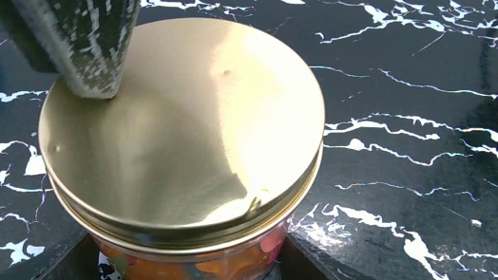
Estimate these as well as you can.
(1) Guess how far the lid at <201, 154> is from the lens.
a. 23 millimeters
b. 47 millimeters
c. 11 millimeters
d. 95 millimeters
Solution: d
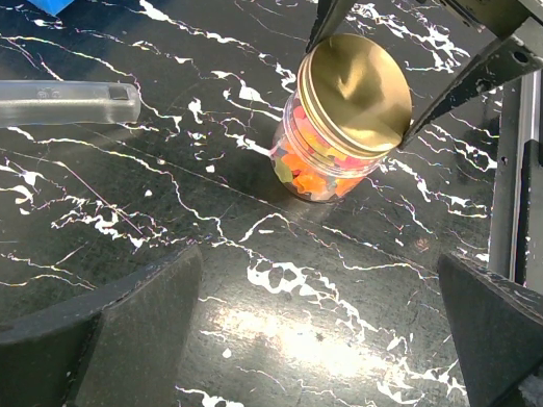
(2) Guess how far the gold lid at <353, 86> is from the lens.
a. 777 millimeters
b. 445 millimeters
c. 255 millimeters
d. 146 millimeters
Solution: c
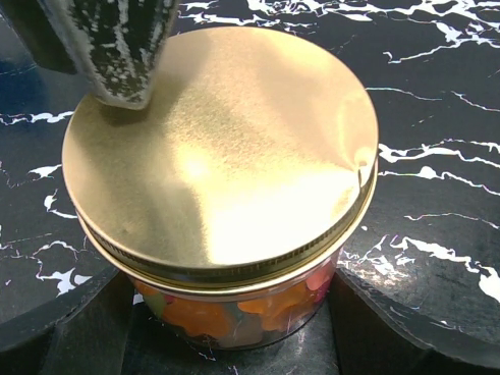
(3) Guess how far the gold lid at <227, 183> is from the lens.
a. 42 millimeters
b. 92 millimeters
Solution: b
